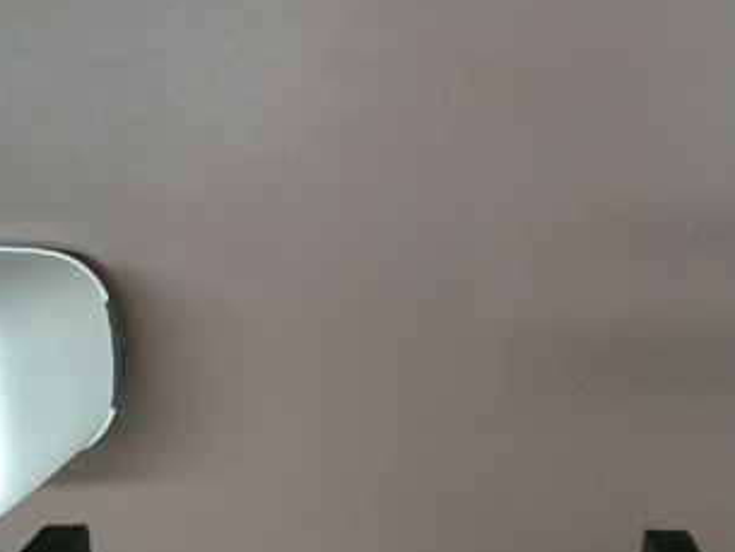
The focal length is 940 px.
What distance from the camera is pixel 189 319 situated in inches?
23.75

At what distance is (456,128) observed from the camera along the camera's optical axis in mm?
575

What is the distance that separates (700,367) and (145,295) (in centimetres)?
35.5

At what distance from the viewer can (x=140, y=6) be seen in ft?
1.899

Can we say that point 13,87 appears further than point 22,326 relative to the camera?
Yes

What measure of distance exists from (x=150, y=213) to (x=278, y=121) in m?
0.099

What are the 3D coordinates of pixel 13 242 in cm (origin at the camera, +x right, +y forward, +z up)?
(-22.4, 60.4, 2.2)

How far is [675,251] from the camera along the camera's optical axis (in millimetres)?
576

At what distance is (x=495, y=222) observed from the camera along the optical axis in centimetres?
58.1

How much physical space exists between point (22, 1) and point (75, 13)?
3.4 cm

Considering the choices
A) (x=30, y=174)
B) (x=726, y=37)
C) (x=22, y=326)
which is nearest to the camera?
(x=22, y=326)

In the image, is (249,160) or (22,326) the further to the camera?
(249,160)

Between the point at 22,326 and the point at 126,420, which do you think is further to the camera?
the point at 126,420

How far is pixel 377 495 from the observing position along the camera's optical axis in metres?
0.610

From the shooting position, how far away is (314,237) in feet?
1.937

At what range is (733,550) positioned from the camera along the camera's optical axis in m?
0.598

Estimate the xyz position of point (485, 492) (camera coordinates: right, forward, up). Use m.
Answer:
(0.077, 0.605, -0.139)

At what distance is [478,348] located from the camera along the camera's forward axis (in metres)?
0.593

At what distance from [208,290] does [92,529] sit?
0.177 metres

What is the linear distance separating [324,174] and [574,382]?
20.6 cm

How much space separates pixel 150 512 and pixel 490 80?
0.353 m

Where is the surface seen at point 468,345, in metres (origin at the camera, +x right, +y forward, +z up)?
(0.065, 0.593, -0.044)

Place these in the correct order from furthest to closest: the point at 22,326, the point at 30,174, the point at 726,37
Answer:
the point at 30,174
the point at 726,37
the point at 22,326
